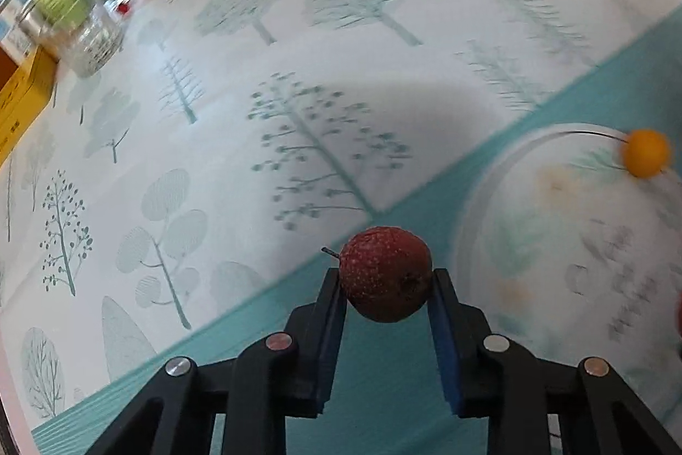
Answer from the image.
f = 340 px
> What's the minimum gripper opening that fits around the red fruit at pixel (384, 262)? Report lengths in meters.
about 0.028 m
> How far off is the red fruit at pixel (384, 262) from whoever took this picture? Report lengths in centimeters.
about 9.9 cm
